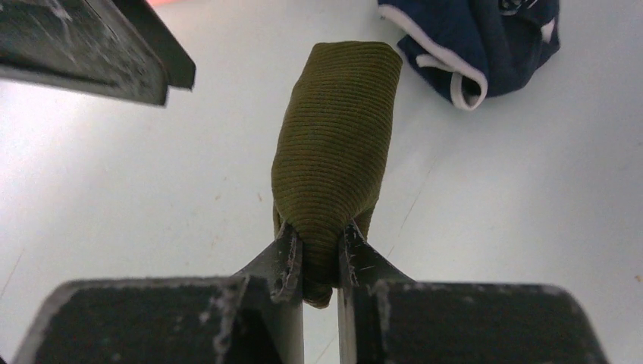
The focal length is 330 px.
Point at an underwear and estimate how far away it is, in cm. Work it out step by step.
Pixel: (334, 160)
Endpoints: (274, 157), (381, 181)
Span in the image = sqrt((381 - 274)**2 + (181 - 157)**2) = 110 px
Real span ~ 4.3 cm
Depth = focal length * real span / span in the image = 330 * 4.3 / 110 = 12.9 cm
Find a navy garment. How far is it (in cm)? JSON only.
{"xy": [470, 38], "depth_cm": 25.7}
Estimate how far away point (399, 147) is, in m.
0.29
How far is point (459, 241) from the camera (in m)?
0.27
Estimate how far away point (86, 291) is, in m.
0.04
